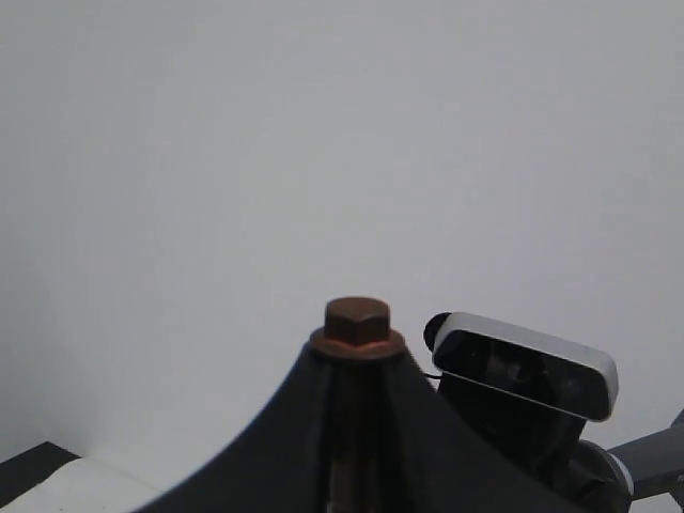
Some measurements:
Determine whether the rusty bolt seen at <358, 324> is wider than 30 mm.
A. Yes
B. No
B.
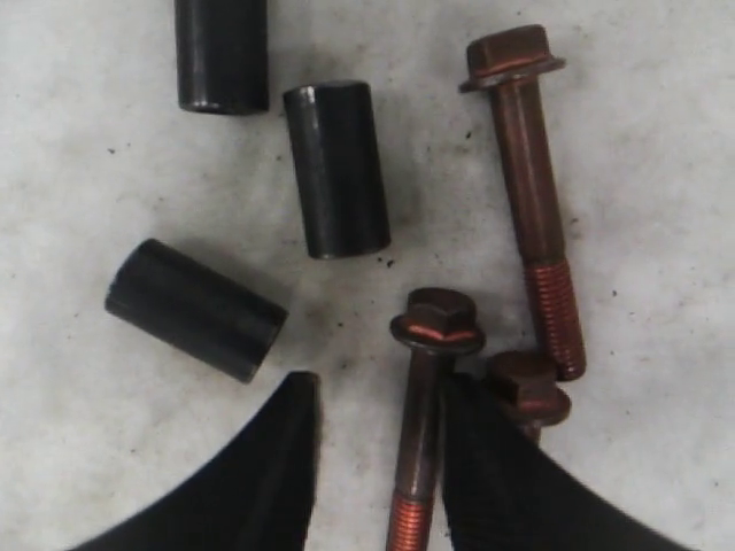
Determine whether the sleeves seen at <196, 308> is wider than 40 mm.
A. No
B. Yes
A.
